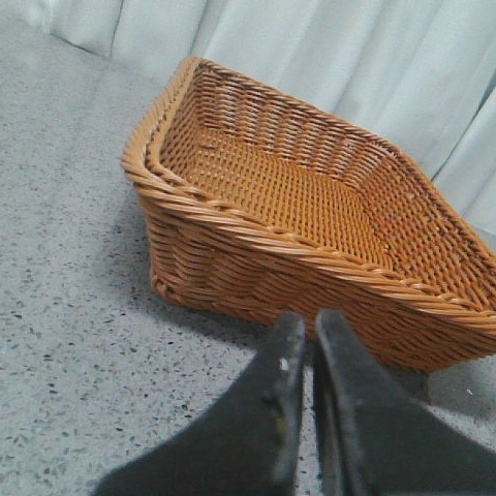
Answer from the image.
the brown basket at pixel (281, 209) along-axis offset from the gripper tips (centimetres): 27.7
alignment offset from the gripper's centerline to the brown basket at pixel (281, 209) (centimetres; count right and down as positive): (-1.7, 5.3)
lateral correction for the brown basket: left
